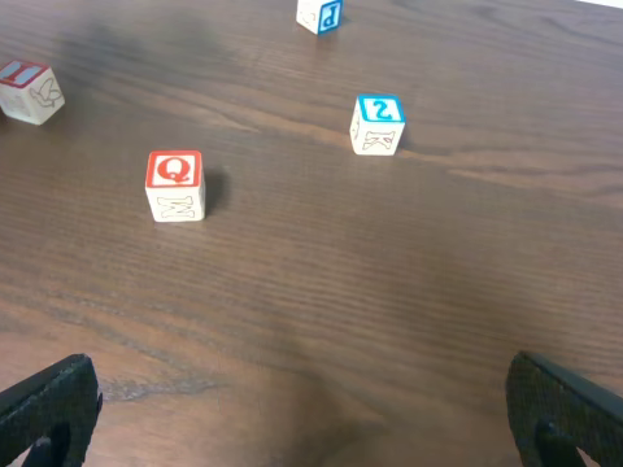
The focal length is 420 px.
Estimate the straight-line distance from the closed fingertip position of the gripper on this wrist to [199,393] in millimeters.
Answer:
121

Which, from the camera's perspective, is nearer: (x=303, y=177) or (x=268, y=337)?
(x=268, y=337)

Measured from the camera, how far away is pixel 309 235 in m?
0.259

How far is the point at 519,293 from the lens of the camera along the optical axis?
25.2cm

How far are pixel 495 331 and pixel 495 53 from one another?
0.990ft

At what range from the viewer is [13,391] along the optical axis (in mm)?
72

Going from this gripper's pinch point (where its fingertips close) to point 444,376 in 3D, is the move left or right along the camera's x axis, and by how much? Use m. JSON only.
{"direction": "right", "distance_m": 0.071}

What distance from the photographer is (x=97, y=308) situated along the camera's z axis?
0.709 feet

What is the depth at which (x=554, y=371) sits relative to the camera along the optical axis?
0.082 meters

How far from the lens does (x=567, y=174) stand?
0.320 meters

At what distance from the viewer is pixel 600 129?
35.8cm

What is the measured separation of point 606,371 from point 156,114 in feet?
1.076

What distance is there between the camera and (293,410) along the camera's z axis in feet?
0.650

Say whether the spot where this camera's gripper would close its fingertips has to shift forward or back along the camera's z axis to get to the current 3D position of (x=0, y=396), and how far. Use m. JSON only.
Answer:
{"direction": "back", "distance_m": 0.024}

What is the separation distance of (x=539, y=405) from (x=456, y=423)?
13.6cm

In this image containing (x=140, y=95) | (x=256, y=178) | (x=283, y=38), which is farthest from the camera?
(x=283, y=38)

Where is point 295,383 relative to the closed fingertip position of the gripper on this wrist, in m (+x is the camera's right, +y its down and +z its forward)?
(-0.004, 0.039, 0.111)

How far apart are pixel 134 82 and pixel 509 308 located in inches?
12.39

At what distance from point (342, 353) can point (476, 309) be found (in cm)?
8.4

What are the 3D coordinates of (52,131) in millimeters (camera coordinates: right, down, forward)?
(-182, -72, 288)

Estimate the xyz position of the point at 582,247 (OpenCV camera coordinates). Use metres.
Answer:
(0.176, 0.009, 0.278)

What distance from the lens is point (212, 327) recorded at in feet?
0.714

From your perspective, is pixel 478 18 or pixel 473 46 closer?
pixel 473 46

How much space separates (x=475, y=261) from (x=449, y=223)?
0.100 ft

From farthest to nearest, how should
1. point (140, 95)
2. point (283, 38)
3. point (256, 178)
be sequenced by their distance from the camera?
1. point (283, 38)
2. point (140, 95)
3. point (256, 178)

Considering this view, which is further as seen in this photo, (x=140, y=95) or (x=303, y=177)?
(x=140, y=95)

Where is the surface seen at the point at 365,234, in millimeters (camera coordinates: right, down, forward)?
(33, 0, 265)
